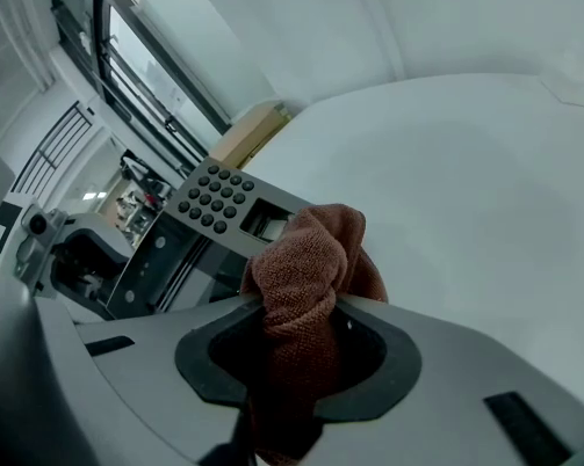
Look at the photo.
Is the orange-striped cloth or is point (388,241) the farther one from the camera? not in the image
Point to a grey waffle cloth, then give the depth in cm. not in this picture
